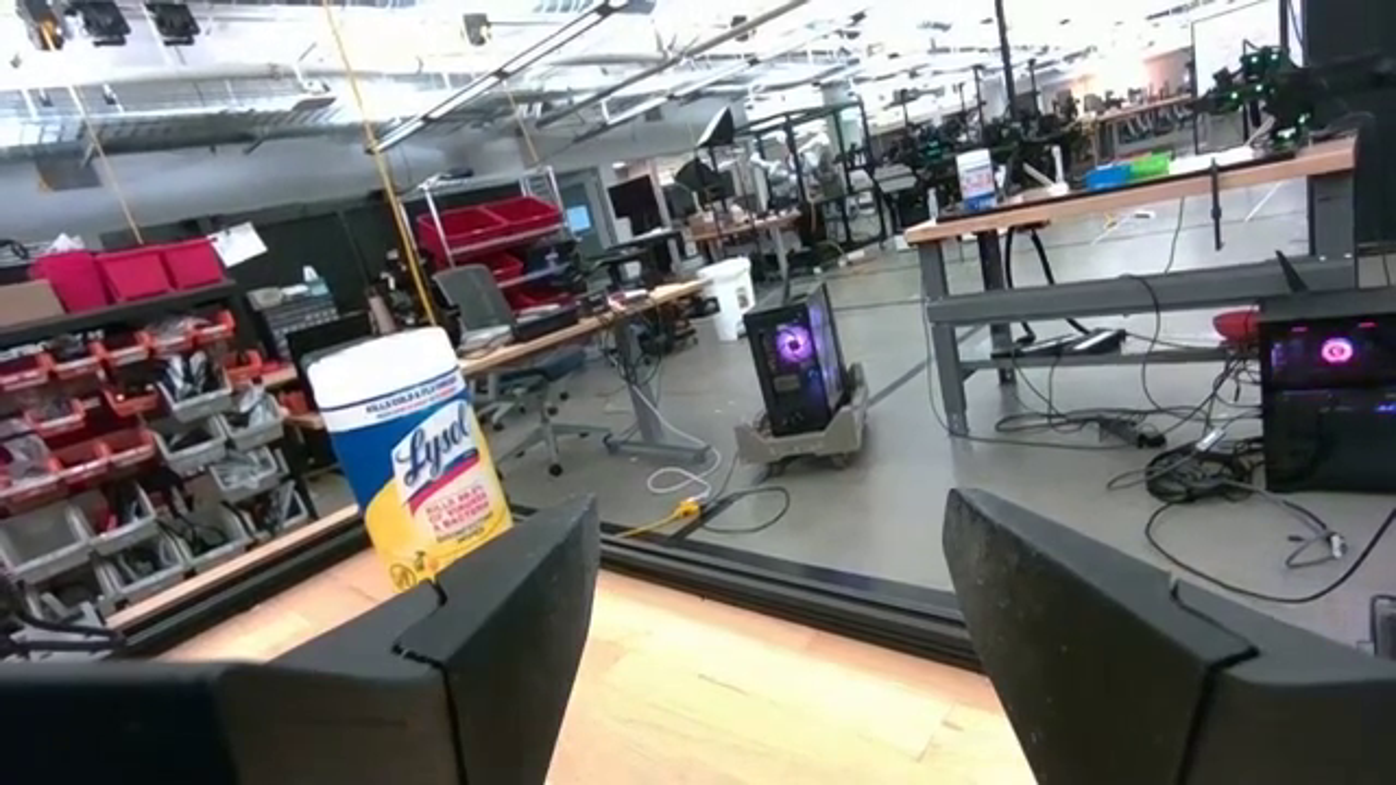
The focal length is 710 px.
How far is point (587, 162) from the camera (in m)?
4.859
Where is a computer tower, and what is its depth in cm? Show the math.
Location: (792, 330)
Edge pixels: (785, 303), (815, 431)
Span in the image = √((815 − 785)² + (431 − 303)²) = 131 px
Physical span ≈ 47.8 cm
Distance from the camera = focal length × physical span / span in the image = 710 × 47.8 / 131 = 259.1 cm
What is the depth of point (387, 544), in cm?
53.1
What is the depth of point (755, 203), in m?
4.763
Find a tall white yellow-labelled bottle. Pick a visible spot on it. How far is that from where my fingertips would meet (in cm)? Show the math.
Where the fingertips would meet: at (771, 518), depth ≈ 10.9 cm
Tall white yellow-labelled bottle: at (389, 389), depth ≈ 50.4 cm
Ahead = object depth − fingertip depth = 50.4 − 10.9 = 39.5 cm
Right of the fingertips ≈ -23.3 cm
Down from the fingertips ≈ -2.4 cm
Total distance = √(ahead² + right² + down²) = √(39.5² + (-23.3)² + (-2.4)²) = 45.9 cm
